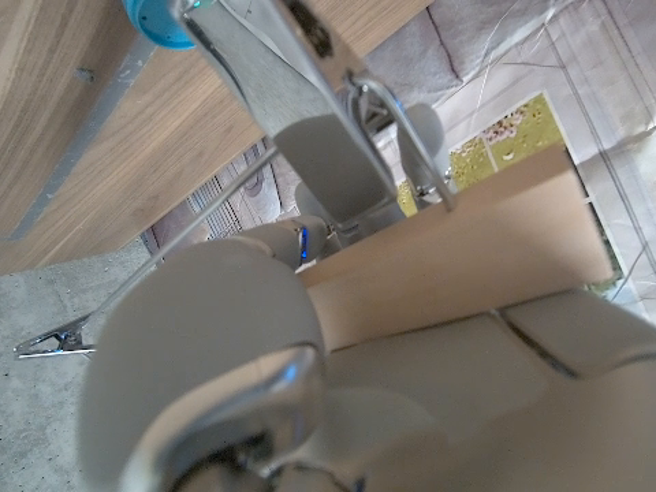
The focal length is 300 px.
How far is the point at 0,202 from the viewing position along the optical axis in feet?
1.44

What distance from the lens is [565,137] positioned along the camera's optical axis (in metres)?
0.33

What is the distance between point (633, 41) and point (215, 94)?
0.47m

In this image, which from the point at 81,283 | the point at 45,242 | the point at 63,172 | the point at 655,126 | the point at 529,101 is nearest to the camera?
the point at 655,126

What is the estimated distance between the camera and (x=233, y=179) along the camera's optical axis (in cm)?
66.1

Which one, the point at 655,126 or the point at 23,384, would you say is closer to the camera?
the point at 655,126

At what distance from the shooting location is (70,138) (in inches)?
14.70

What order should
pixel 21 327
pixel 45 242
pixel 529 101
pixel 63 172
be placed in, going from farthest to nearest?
pixel 21 327 → pixel 45 242 → pixel 63 172 → pixel 529 101

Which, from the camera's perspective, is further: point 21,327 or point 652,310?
point 21,327

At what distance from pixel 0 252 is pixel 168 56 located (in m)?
0.52

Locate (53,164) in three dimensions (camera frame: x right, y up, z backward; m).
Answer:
(-0.333, 0.091, -0.408)

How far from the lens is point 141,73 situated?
32.3 centimetres

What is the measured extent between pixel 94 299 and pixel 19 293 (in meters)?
0.13

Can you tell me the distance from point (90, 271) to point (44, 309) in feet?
0.39

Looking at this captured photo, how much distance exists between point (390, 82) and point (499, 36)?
0.15 metres

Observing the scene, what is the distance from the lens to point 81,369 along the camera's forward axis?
742mm

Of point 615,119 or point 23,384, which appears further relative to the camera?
point 23,384

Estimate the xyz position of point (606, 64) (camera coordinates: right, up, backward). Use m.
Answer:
(0.294, 0.176, -0.300)

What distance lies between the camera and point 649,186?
0.28 meters

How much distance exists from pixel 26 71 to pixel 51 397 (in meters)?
0.68

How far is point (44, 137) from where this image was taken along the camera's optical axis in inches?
13.98

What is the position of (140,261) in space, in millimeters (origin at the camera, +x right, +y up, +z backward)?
(-528, -42, -916)

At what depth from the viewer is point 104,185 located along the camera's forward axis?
1.661 feet
